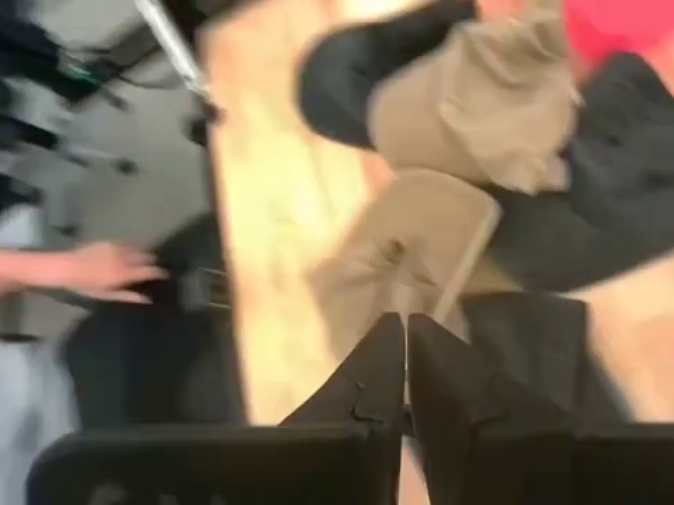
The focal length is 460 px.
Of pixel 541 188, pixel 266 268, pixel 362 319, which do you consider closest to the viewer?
pixel 541 188

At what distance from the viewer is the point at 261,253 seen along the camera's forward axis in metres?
0.547

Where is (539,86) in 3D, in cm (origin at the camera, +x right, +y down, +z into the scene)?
(17.1, -14.0, 37.0)

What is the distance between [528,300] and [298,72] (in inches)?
14.70

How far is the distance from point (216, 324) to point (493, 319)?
323mm

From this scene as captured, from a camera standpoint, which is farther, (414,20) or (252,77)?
(252,77)

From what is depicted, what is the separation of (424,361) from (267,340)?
0.448m

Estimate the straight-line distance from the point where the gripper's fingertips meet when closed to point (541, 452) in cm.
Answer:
6.5

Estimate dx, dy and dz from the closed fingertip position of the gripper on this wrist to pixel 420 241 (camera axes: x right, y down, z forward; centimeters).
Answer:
(6.5, -2.9, 32.7)

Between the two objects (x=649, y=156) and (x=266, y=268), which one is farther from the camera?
(x=266, y=268)

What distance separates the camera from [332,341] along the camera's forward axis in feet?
1.567

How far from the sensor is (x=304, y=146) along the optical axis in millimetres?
558

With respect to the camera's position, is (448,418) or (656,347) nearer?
(448,418)

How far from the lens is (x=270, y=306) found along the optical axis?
0.523 metres

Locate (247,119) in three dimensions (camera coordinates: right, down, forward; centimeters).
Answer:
(-11.8, -17.7, 61.1)

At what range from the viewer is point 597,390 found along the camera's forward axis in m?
0.329

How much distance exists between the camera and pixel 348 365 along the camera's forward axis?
74 millimetres

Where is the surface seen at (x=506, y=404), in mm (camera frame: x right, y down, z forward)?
(24, 21, 62)

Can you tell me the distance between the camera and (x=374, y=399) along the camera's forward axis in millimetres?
63

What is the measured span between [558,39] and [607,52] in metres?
0.047

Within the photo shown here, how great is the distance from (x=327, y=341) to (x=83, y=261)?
0.350 meters

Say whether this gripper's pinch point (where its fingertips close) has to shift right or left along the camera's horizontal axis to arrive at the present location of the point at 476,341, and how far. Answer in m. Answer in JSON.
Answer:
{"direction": "right", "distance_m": 0.107}

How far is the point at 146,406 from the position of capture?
0.582 m

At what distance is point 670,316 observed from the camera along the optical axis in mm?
348

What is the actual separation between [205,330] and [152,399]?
118 millimetres

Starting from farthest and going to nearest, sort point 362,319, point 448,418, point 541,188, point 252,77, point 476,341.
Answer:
point 252,77, point 362,319, point 476,341, point 541,188, point 448,418

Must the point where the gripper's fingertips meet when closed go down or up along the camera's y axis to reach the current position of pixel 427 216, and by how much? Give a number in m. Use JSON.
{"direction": "up", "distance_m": 0.053}
